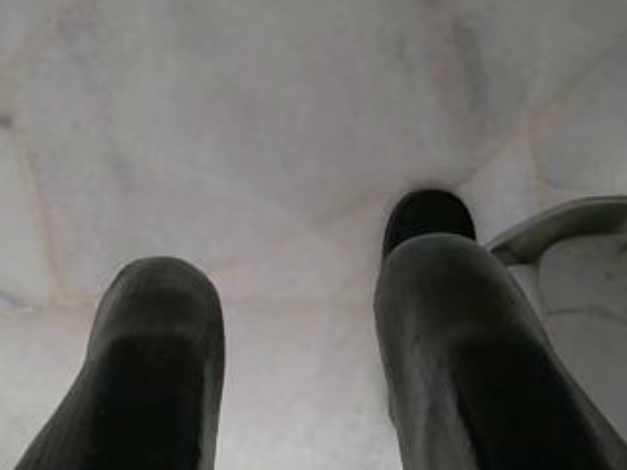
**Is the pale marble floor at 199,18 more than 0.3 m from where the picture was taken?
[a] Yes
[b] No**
[a]

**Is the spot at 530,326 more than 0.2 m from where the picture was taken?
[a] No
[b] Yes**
[a]

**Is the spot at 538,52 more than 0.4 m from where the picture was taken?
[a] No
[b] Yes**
[b]

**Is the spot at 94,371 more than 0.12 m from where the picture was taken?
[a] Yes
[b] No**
[b]

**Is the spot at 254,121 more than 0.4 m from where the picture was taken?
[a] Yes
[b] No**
[a]

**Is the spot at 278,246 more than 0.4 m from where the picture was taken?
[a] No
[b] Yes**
[b]

